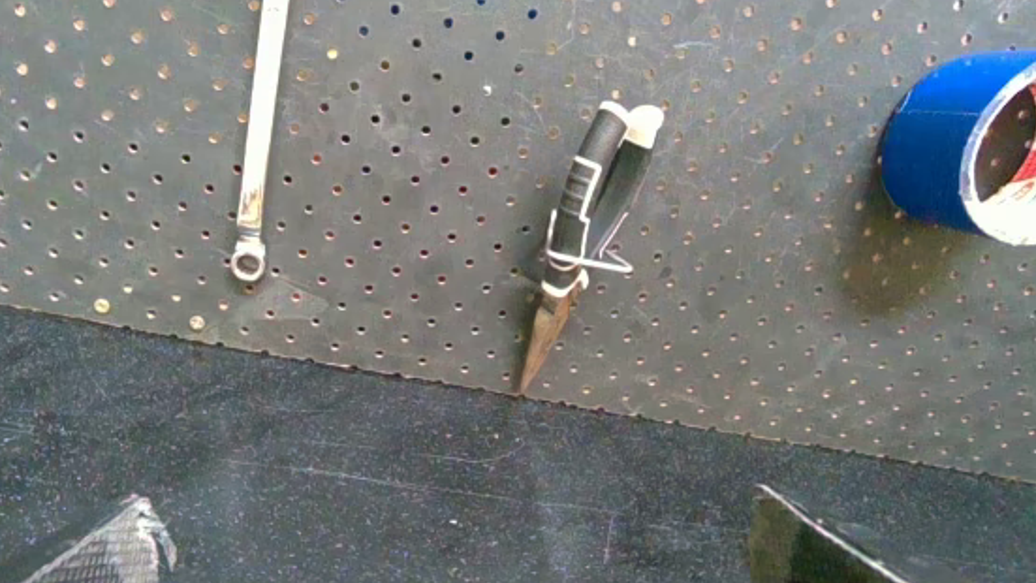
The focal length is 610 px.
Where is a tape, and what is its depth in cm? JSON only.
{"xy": [974, 123], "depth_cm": 27.6}
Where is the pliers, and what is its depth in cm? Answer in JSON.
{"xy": [585, 230], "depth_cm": 30.7}
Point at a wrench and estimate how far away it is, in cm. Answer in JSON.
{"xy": [258, 115], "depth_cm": 30.0}
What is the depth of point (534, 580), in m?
0.268
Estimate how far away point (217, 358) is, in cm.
34.3
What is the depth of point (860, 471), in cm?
39.8
